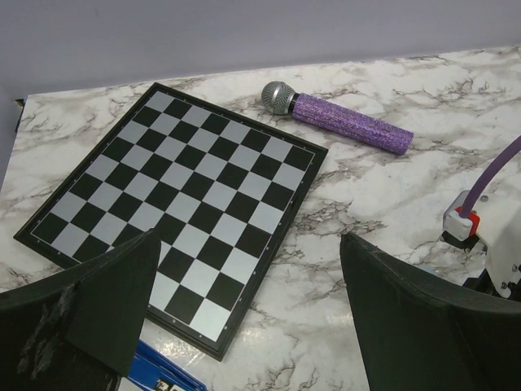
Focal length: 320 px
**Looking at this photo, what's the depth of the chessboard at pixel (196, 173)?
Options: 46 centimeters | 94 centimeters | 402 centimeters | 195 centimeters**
46 centimeters

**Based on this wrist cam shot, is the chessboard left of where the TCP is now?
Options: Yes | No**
Yes

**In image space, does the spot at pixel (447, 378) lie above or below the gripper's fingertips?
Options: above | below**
below

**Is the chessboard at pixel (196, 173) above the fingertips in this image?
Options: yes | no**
yes

